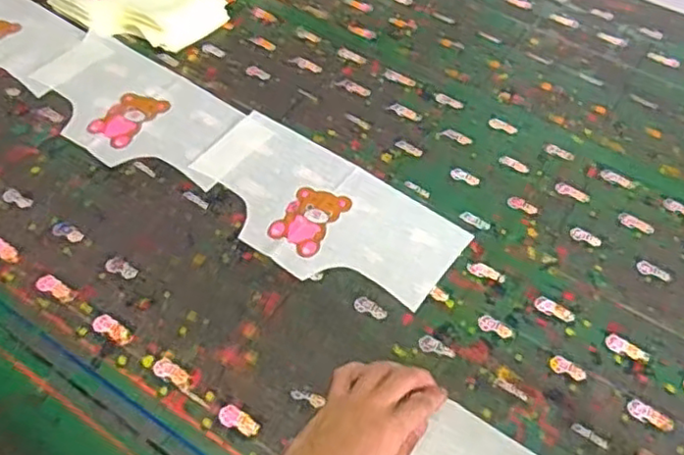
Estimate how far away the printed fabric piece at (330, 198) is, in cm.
71.1
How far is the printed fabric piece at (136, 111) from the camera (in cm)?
79.0
